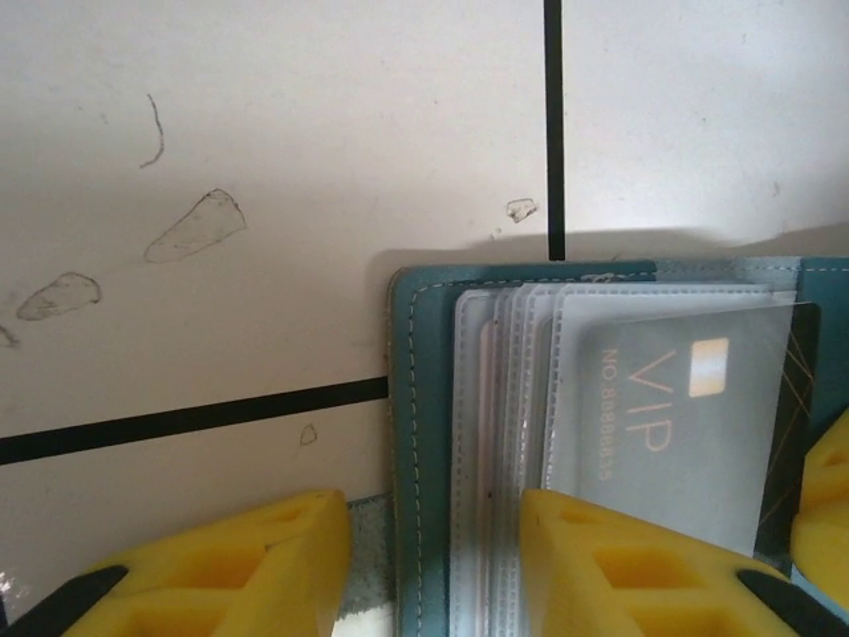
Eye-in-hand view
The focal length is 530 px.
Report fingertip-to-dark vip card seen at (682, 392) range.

53 mm

